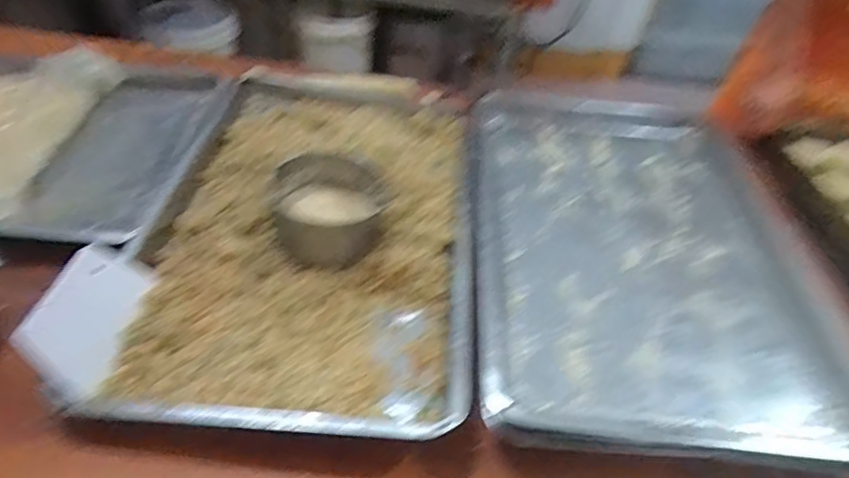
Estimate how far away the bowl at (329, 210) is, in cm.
69.0
